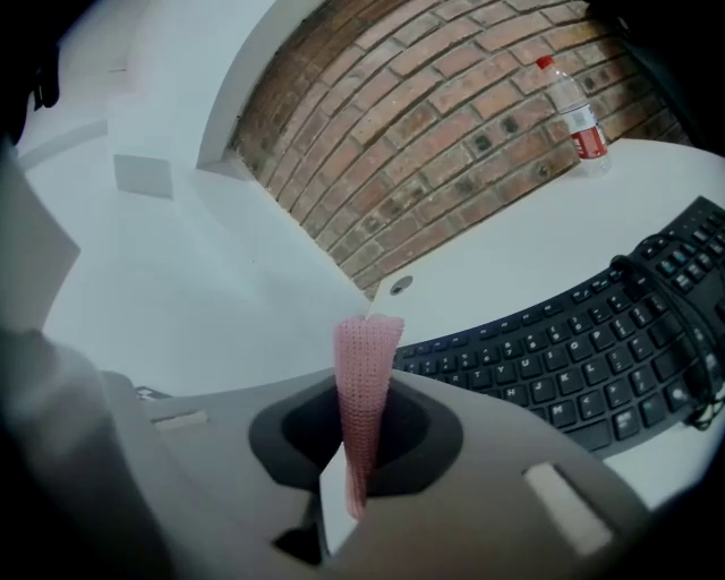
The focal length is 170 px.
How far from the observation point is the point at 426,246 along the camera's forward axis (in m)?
0.425

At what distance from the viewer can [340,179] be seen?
398mm

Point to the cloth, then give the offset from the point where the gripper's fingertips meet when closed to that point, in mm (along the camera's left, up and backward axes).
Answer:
(366, 351), offset (-9, 23, 35)

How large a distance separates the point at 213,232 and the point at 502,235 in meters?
0.670

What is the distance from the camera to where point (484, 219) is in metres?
0.336

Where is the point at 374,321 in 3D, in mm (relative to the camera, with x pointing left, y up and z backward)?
(-5, -17, -75)

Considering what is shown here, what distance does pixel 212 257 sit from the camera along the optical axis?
0.363 metres

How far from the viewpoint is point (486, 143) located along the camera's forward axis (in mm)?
247

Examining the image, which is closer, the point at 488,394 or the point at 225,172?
the point at 488,394

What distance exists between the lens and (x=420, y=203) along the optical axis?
14.60 inches

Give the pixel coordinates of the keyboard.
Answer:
(578, 351)

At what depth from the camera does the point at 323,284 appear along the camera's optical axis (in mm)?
508

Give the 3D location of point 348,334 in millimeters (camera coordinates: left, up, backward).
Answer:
(6, -22, -73)

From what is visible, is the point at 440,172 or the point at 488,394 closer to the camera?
the point at 488,394

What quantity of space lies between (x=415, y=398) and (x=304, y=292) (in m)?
0.432

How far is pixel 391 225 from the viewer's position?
1.401ft

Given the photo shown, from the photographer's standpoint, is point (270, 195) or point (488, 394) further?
point (270, 195)

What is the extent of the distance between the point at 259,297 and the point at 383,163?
437mm

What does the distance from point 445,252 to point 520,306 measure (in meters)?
0.240
